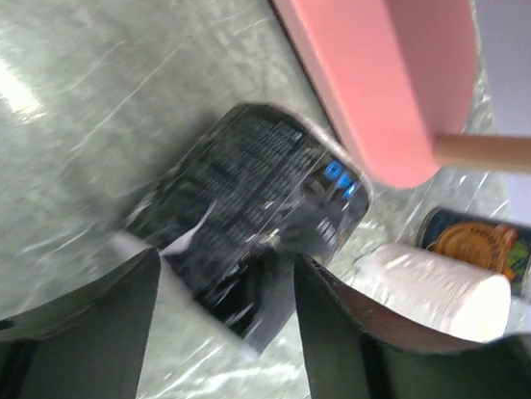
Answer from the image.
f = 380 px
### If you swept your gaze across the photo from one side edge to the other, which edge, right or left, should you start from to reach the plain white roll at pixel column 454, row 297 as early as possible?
right

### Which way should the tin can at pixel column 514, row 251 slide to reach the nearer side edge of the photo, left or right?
right

